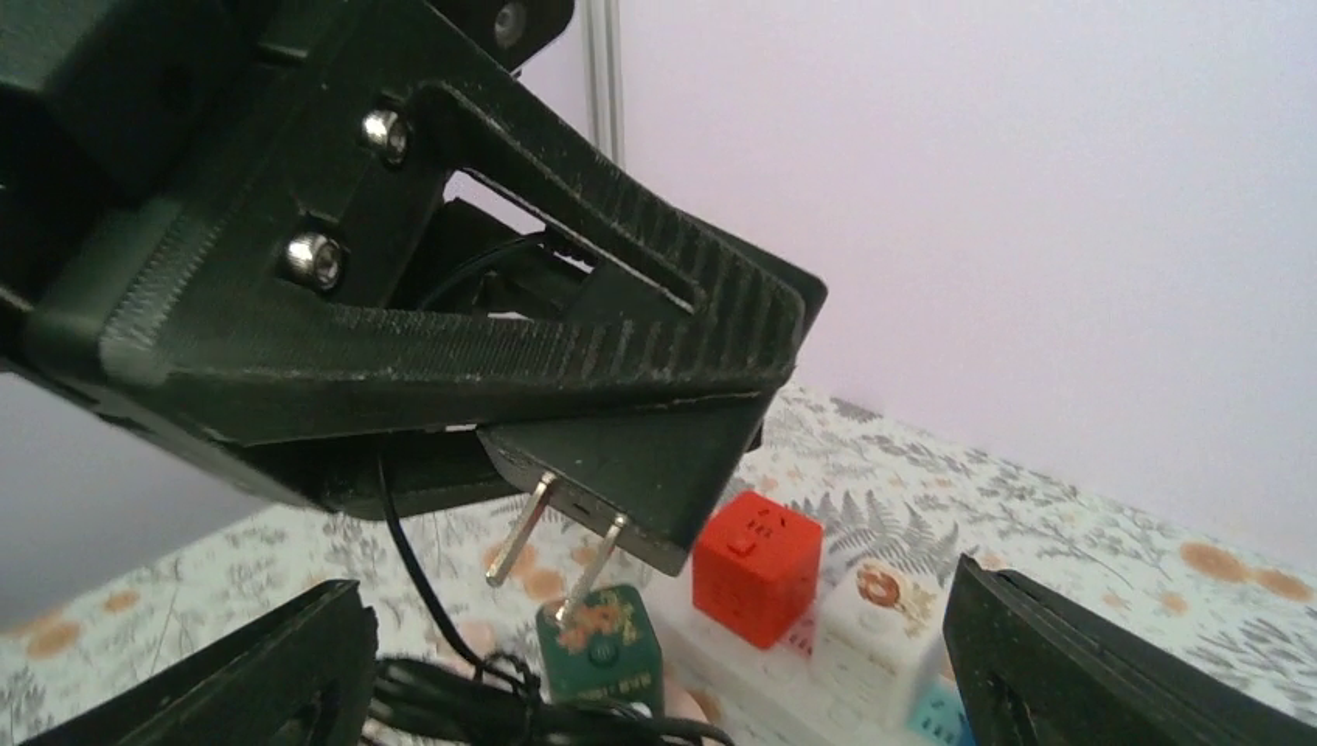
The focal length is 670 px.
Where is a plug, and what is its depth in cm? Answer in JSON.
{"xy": [875, 664], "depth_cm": 33.2}
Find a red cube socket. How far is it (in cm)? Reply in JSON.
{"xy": [757, 552], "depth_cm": 38.4}
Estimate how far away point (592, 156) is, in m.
0.095
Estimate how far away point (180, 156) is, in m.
0.076
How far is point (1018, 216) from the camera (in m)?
0.525
